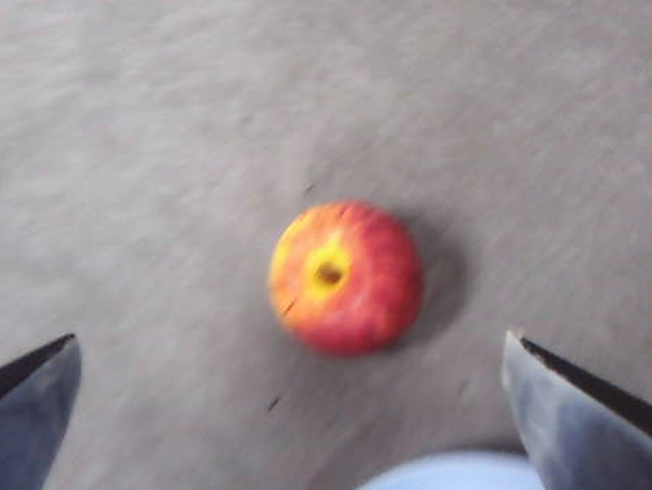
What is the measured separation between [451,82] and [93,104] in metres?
0.26

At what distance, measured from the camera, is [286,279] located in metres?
0.30

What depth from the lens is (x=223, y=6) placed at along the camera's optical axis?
0.44 metres

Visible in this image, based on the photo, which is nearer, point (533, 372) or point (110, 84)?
point (533, 372)

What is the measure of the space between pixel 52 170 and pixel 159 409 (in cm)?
20.2

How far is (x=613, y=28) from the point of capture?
34.4 centimetres

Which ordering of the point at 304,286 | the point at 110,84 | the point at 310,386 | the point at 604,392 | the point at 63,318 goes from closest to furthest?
the point at 604,392 → the point at 304,286 → the point at 310,386 → the point at 63,318 → the point at 110,84

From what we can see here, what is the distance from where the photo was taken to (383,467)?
30.7cm

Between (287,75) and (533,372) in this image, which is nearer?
(533,372)

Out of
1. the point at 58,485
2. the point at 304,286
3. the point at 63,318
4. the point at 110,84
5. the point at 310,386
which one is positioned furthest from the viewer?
the point at 110,84

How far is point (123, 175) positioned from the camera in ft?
1.38

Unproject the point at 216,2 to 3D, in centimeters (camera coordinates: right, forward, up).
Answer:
(-8.0, 44.5, 17.7)

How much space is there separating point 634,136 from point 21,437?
1.032 ft

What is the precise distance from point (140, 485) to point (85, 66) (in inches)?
12.22

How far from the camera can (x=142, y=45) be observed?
0.46 m

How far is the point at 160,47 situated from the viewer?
0.45 meters

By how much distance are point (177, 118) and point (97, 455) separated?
22.1 centimetres

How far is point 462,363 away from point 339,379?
2.52 inches

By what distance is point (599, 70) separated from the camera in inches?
13.30

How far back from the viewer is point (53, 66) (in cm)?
48.1

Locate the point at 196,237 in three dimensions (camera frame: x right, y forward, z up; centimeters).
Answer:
(-8.2, 38.5, 0.5)

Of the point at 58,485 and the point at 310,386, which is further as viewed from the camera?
the point at 58,485

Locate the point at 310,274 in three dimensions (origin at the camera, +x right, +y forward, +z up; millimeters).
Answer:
(-7, 296, -14)
